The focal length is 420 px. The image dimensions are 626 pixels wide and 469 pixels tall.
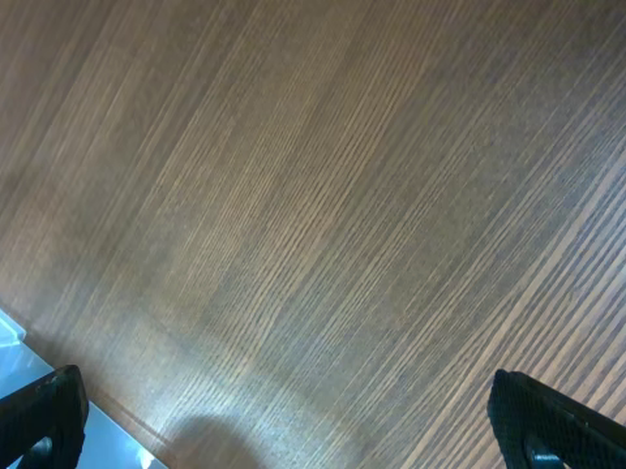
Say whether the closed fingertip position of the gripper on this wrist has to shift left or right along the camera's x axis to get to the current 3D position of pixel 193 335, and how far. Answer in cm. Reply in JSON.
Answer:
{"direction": "left", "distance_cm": 8.6}

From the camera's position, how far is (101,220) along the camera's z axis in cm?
33.8

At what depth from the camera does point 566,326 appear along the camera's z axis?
24.5 cm

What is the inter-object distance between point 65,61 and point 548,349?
0.419 m

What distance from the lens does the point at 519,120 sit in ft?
0.828

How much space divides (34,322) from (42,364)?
37 mm

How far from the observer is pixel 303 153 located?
290 millimetres

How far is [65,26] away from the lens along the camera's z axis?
1.146 ft

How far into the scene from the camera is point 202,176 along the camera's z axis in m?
0.311

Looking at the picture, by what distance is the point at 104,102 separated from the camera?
1.106 feet

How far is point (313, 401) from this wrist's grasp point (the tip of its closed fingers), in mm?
207

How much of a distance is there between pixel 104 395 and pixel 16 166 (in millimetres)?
216

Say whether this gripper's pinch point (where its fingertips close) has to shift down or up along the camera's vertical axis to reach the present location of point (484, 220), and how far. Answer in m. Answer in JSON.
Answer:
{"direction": "up", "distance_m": 0.043}

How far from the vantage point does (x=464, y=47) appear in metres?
0.261

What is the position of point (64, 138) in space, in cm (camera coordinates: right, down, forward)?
(-21.1, -8.1, 34.9)

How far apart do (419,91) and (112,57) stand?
0.245 m

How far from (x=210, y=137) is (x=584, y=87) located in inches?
9.44

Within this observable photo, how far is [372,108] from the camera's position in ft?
0.908

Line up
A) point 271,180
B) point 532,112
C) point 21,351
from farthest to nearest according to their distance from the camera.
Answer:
point 21,351 → point 271,180 → point 532,112

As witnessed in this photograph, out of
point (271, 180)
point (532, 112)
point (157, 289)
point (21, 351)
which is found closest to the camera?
point (532, 112)

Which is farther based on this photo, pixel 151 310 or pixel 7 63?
pixel 7 63

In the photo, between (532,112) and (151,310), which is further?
(151,310)

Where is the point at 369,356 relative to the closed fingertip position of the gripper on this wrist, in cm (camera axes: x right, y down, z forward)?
(4.0, 4.5, 18.1)

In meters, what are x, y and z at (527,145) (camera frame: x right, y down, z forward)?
(0.126, -0.052, 0.251)

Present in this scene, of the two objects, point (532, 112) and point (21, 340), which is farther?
point (21, 340)

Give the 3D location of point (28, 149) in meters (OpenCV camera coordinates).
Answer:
(-0.251, -0.075, 0.361)

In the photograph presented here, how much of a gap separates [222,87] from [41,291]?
23.5 centimetres
